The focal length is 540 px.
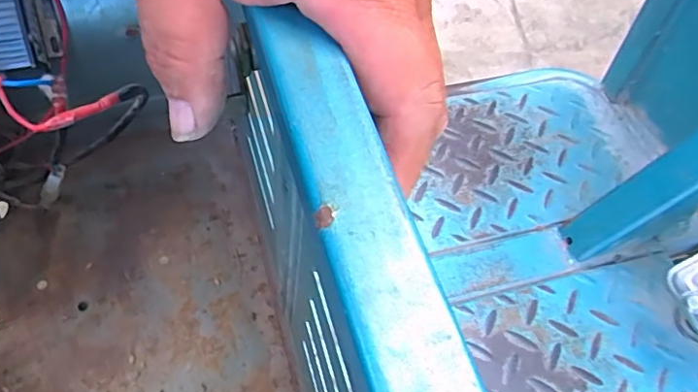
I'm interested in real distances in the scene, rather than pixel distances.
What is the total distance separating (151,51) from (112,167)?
0.407 meters

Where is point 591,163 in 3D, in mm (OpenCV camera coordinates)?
(246, -33, 581)

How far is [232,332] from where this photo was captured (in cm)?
44.8

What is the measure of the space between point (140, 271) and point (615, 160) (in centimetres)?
48.6

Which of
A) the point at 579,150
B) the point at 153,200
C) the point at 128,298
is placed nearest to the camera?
the point at 128,298

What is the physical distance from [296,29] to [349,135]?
0.120 ft

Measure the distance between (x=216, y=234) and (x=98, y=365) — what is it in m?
0.148

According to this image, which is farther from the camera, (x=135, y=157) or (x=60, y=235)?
(x=135, y=157)

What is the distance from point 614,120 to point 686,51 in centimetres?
9.4

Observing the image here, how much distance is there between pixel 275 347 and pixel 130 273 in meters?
0.145

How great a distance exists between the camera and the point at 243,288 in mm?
470

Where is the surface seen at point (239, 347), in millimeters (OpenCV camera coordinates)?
(-92, 126, 442)

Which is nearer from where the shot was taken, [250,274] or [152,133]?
[250,274]

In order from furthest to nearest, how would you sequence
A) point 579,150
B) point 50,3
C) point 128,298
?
point 579,150, point 128,298, point 50,3

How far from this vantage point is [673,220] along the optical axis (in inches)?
19.93

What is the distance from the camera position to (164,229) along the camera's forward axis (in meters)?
0.491

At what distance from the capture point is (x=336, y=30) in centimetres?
13.9

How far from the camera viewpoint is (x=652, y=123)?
601 mm

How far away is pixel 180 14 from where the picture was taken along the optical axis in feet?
0.483

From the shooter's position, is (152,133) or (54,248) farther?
(152,133)

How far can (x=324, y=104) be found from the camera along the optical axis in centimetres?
13.1

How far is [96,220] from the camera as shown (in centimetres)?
48.8

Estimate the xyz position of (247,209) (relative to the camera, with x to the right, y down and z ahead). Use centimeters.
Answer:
(-10.0, 1.3, 51.2)
